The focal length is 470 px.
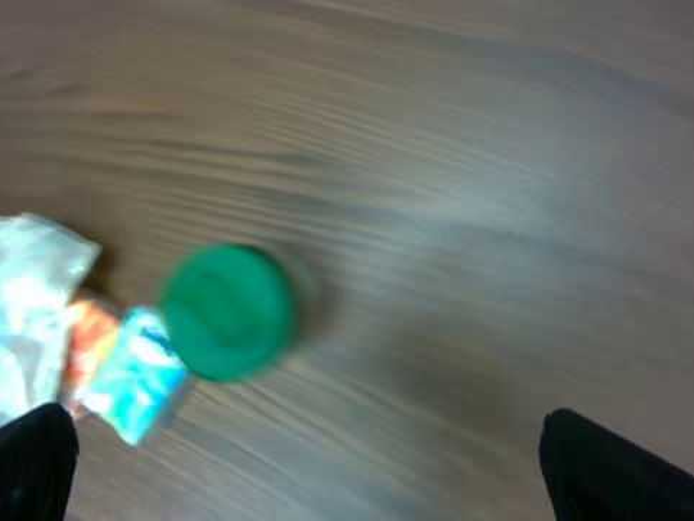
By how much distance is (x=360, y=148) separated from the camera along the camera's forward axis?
0.948ft

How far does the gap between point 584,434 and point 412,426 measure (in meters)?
0.204

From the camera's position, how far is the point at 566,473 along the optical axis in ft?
0.298

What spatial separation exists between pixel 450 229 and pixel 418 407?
0.347ft

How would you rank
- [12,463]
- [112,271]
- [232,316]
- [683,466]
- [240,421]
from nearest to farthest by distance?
[12,463] → [232,316] → [683,466] → [240,421] → [112,271]

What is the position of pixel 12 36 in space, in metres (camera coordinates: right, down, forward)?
(-0.262, -0.175, 0.348)

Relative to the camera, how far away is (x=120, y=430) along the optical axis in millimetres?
286

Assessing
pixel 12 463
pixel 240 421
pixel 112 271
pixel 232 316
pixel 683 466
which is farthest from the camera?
pixel 112 271

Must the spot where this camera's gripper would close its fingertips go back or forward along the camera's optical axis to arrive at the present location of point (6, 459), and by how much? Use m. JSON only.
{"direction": "back", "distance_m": 0.026}

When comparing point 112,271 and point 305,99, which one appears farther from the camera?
point 112,271

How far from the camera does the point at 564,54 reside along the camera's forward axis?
267mm

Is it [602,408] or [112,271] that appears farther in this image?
[112,271]

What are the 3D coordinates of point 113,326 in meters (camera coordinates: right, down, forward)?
(-0.152, 0.043, 0.296)

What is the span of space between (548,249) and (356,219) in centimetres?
11.0

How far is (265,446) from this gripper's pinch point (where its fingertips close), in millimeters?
224

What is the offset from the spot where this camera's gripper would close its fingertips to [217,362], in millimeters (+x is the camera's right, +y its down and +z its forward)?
(-55, 13, 122)

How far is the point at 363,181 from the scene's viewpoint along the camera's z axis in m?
0.288

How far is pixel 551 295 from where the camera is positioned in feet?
0.873

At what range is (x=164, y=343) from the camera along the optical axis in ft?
0.923

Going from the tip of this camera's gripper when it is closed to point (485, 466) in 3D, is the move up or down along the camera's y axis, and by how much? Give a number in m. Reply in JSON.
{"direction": "down", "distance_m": 0.083}

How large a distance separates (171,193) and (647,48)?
0.295m

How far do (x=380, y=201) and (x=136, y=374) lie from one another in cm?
18.5

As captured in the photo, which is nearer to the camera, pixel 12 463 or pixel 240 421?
pixel 12 463

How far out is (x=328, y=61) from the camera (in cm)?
29.4

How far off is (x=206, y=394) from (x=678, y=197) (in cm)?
29.8

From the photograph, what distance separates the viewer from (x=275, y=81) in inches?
11.87

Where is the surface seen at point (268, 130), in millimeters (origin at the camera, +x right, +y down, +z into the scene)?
(-52, -84, 302)
